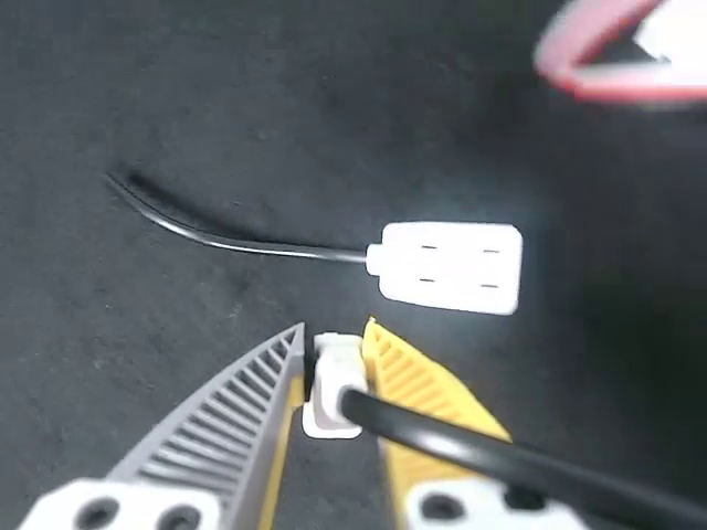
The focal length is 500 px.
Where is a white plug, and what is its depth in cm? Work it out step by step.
Position in the image: (447, 265)
Endpoints: (367, 257), (519, 271)
Apparent size = sqrt((519 - 367)^2 + (271 - 257)^2) = 153 px
Real size: about 5.7 cm
Distance = focal length * real size / apparent size = 500 * 5.7 / 153 = 18.6 cm
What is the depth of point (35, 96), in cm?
22.7
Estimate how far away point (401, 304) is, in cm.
20.1
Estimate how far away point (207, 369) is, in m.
0.22
